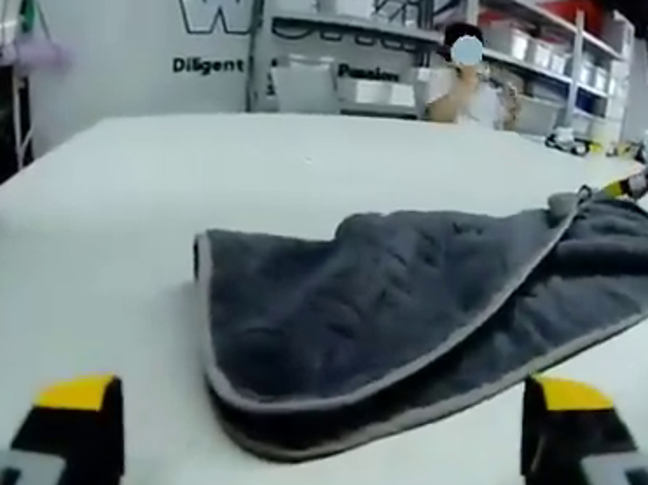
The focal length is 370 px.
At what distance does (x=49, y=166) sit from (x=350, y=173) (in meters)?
0.500

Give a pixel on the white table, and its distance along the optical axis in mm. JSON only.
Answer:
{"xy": [51, 250], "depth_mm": 257}

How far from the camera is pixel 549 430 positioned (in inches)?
2.74

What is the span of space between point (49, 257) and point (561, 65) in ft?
12.965

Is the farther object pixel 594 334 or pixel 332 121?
pixel 332 121

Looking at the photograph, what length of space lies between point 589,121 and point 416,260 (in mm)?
4503

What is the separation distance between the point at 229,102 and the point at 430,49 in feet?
5.817

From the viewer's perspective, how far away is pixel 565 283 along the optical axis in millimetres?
247

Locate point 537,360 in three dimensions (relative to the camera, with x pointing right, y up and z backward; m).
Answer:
(0.124, -0.072, -0.182)

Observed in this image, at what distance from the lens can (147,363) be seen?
6.72 inches

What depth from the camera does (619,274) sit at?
26.7 centimetres

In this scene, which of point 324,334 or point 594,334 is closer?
point 324,334

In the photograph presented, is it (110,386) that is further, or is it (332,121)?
(332,121)

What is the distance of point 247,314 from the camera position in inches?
7.04

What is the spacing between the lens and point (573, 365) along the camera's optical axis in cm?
18.0

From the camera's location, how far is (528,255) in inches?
9.73

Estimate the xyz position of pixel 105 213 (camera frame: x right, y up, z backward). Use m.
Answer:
(-0.228, 0.026, -0.334)

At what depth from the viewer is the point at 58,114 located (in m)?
1.977
